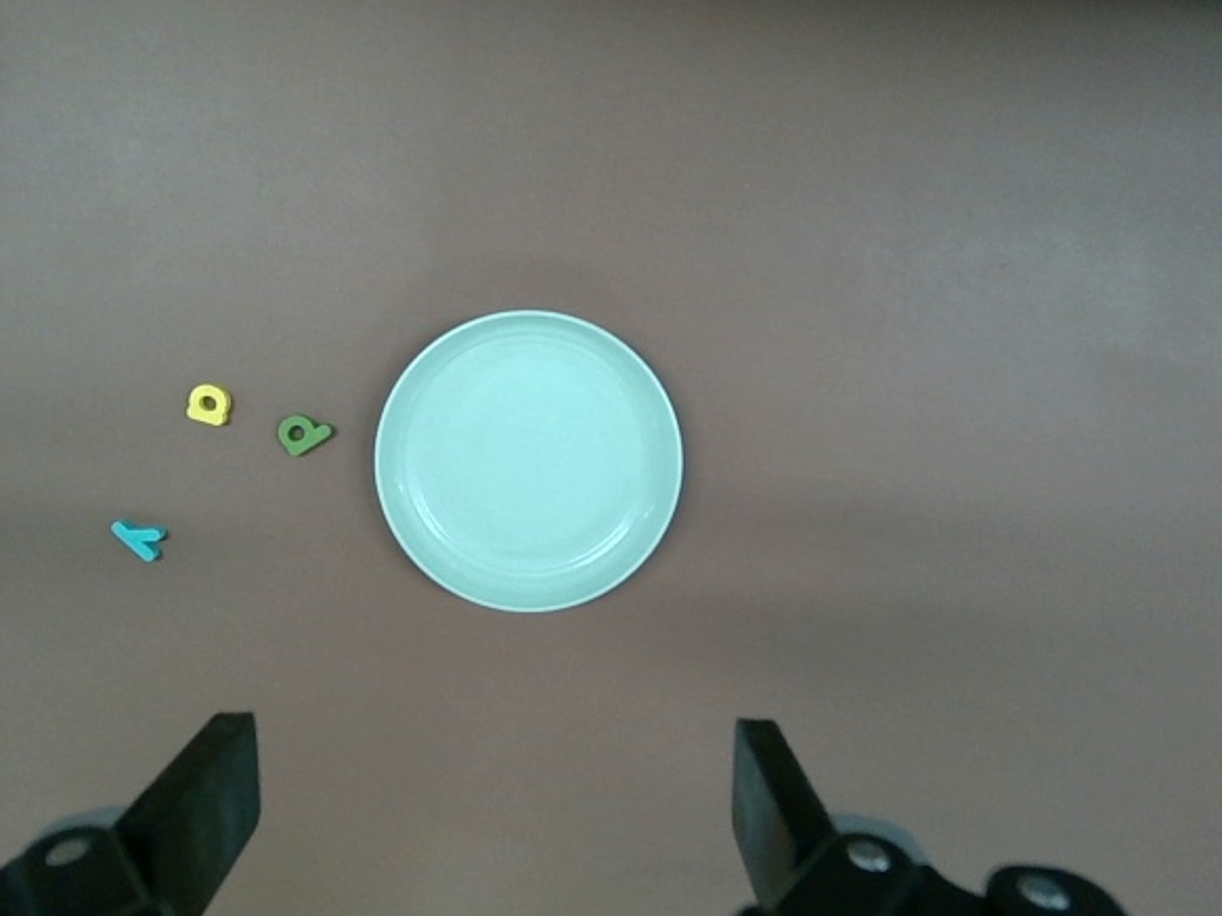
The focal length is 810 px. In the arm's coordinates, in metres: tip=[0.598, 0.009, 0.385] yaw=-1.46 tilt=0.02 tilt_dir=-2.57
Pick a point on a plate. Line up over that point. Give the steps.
Plate: pixel (531, 437)
Going straight down, the gripper lands at: (530, 454)
Error right in the image ≈ 0.000 m
Error up in the image ≈ 0.011 m
Image right, in the arm's axes = (cos(yaw), sin(yaw)) = (cos(-1.46), sin(-1.46)) = (0.111, -0.994)
Image up, in the arm's axes = (-sin(yaw), cos(yaw)) = (0.994, 0.111)
Move = error right × image right + error up × image up = 0.000 × (0.111, -0.994) + 0.011 × (0.994, 0.111) = (0.011, 0.001) m
New position = tip + move = (0.598, 0.009) + (0.011, 0.001) = (0.609, 0.010) m
Length of the move = √(0.011² + 0.001²) = 0.011 m
Lined up already (within 0.02 m)? 0.011 < 0.02, so yes
